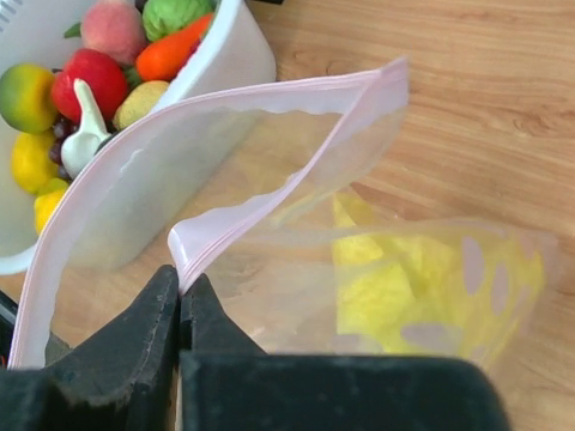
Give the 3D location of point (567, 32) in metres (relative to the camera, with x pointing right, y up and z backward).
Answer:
(0.211, 0.140, -0.432)

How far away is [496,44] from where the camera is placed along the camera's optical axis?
0.449 m

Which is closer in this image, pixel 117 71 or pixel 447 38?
pixel 447 38

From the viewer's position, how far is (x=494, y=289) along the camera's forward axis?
38.2 cm

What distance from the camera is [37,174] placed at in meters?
0.534

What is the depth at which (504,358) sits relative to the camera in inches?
15.23

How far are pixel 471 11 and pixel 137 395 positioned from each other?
1.568 feet

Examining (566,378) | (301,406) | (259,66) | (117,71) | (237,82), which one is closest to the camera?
(301,406)

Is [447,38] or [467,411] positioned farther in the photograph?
[447,38]

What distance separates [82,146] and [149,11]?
156 millimetres

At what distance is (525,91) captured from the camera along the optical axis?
1.416ft

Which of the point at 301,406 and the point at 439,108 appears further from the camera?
the point at 439,108

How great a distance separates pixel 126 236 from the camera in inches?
19.05

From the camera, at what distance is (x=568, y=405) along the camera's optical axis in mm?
369

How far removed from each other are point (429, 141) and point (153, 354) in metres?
0.397

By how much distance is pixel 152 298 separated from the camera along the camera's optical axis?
0.115m

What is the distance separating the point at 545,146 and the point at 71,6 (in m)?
0.473

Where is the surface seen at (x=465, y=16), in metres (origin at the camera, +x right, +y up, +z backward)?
(0.148, 0.169, -0.464)

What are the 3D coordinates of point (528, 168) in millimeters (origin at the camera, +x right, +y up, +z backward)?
(177, 35, -416)

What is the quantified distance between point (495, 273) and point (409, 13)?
246mm

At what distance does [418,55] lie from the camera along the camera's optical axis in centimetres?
47.1

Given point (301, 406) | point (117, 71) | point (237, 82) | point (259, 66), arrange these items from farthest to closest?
point (117, 71), point (259, 66), point (237, 82), point (301, 406)

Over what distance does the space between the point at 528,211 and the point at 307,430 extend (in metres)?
0.414
